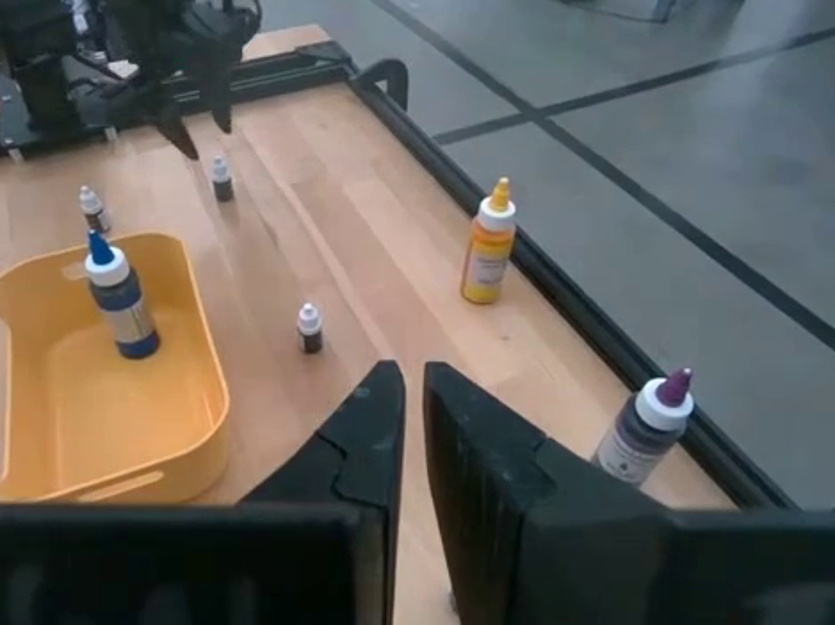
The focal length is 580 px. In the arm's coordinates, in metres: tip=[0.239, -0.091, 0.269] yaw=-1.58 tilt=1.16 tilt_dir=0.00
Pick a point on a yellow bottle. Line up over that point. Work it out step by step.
Yellow bottle: at (492, 227)
Spot straight below the gripper: below the image
Gap right in the image ≈ 0.094 m
Gap up in the image ≈ 0.300 m
Image right, in the arm's axes = (cos(yaw), sin(yaw)) = (cos(-1.58), sin(-1.58)) = (-0.009, -1.000)
Image up, in the arm's axes = (-sin(yaw), cos(yaw)) = (1.000, -0.009)
Move = gap right × image right + gap up × image up = 0.094 × (-0.009, -1.000) + 0.300 × (1.000, -0.009) = (0.299, -0.097) m
Target = tip + move = (0.239, -0.091) + (0.299, -0.097) = (0.538, -0.188) m
Distance to move = √(0.299² + (-0.097)²) = 0.314 m
Lined up before the move (within 0.02 m)? 0.314 ≥ 0.02, so no
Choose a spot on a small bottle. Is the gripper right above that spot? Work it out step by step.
Small bottle: at (650, 422)
Spot straight below the gripper: below the image
Gap right in the image ≈ 0.158 m
Gap up in the image ≈ 0.124 m
Image right, in the arm's axes = (cos(yaw), sin(yaw)) = (cos(-1.58), sin(-1.58)) = (-0.009, -1.000)
Image up, in the arm's axes = (-sin(yaw), cos(yaw)) = (1.000, -0.009)
Move = gap right × image right + gap up × image up = 0.158 × (-0.009, -1.000) + 0.124 × (1.000, -0.009) = (0.123, -0.159) m
Target = tip + move = (0.239, -0.091) + (0.123, -0.159) = (0.362, -0.250) m
Distance to move = √(0.123² + (-0.159)²) = 0.201 m
Lined up (within 0.02 m)? 0.201 ≥ 0.02, so no
